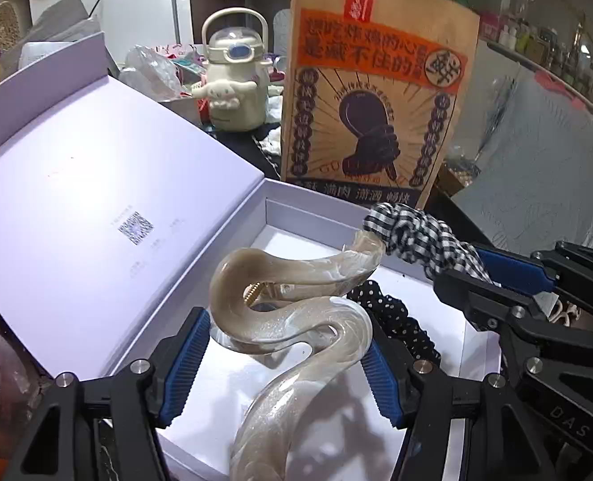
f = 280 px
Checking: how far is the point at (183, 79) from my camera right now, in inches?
20.2 inches
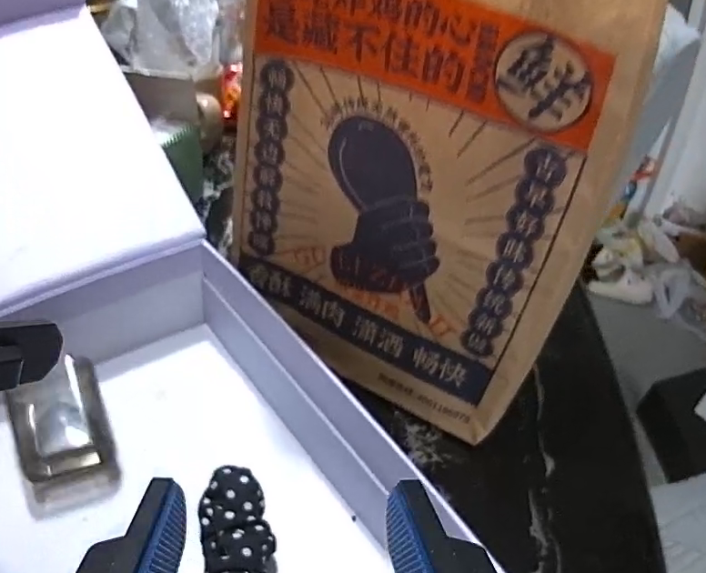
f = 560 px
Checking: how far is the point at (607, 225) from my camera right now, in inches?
70.2 inches
